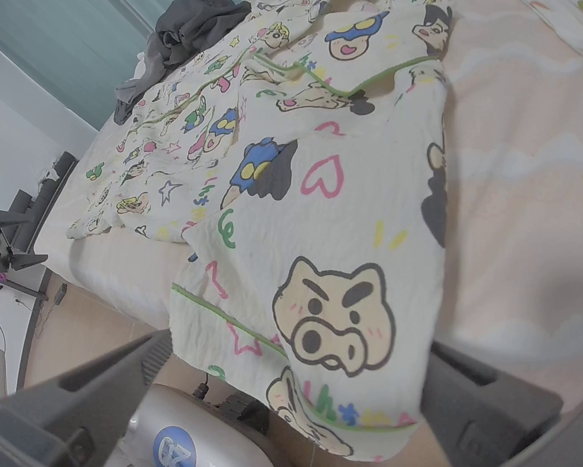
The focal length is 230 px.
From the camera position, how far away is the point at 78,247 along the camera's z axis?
308mm

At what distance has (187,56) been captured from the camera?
53.8 cm

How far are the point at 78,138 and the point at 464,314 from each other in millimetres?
3263

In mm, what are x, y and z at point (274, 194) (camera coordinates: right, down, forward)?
(-8, -19, 114)

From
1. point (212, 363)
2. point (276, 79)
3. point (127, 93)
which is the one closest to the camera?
point (212, 363)

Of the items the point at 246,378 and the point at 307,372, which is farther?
the point at 246,378

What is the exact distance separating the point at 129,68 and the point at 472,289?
2393 mm

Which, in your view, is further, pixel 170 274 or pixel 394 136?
pixel 170 274

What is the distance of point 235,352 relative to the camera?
11.6cm

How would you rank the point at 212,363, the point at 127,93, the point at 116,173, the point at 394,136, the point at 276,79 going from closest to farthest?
the point at 394,136 < the point at 212,363 < the point at 276,79 < the point at 116,173 < the point at 127,93

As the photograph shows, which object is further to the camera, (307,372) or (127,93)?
(127,93)

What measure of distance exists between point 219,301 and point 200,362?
0.127ft

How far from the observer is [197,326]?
0.125 m

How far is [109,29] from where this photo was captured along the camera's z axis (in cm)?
104.0

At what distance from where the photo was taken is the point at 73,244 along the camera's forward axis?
33.2cm

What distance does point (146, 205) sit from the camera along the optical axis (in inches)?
8.14

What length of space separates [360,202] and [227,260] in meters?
0.077

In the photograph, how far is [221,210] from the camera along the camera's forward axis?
13.7cm

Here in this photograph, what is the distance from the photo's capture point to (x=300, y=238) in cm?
10.0

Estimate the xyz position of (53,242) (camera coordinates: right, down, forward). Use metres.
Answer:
(-0.677, 0.041, 0.468)

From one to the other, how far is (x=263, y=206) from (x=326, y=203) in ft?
0.114

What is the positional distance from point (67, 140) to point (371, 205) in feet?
10.453

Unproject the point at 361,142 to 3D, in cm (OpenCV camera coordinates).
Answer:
(3.2, -4.0, 9.9)
